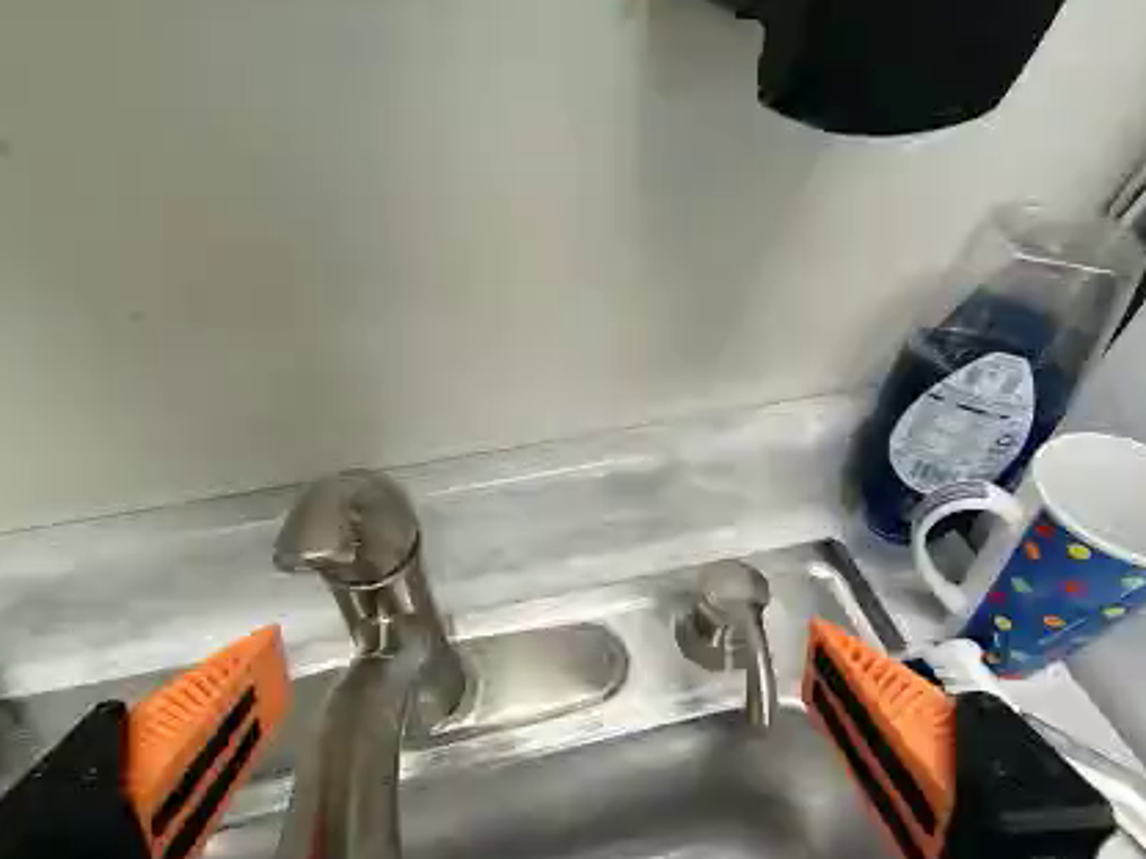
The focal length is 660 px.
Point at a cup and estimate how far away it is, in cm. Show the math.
Position in the image: (1111, 521)
Edges: (1029, 465), (1120, 619)
Span in the image = √((1120 - 1029)² + (619 - 465)²) = 179 px
Actual span ≈ 9.2 cm
Distance from the camera = focal length × actual span / span in the image = 660 × 9.2 / 179 = 33.9 cm
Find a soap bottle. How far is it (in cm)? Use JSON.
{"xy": [1026, 309], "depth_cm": 31.2}
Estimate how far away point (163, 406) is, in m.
0.33
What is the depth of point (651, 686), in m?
0.41
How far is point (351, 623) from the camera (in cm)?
30.1
